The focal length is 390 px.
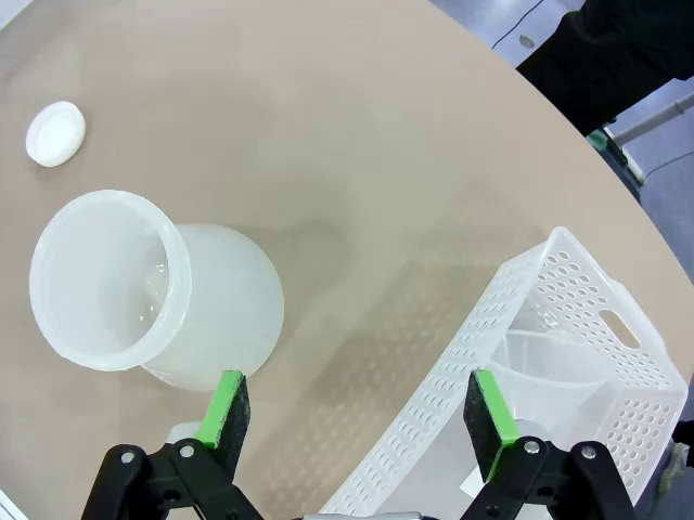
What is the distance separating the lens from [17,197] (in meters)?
0.227

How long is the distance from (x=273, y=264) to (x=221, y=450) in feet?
0.556

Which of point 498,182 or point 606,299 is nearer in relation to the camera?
point 606,299

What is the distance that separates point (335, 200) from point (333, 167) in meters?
0.025

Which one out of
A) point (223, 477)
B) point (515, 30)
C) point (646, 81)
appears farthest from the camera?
point (515, 30)

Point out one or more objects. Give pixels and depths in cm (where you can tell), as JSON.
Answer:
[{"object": "translucent whitish conical flask", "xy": [118, 286]}, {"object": "translucent container", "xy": [548, 374], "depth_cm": 28.5}]

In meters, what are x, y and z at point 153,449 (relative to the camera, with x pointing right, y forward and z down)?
(-0.135, 0.227, 0.126)

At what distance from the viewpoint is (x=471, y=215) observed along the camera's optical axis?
288 mm

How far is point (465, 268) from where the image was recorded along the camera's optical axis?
0.925 feet

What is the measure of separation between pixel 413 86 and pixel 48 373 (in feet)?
1.183

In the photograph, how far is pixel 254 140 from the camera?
0.871ft

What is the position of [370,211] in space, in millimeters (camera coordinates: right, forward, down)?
(15, 274, -38)

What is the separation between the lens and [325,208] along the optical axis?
0.882ft

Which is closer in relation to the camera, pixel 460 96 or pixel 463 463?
pixel 463 463

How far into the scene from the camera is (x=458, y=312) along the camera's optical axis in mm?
277

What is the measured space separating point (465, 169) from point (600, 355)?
206 mm

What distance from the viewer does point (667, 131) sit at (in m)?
1.530

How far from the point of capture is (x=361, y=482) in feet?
0.718
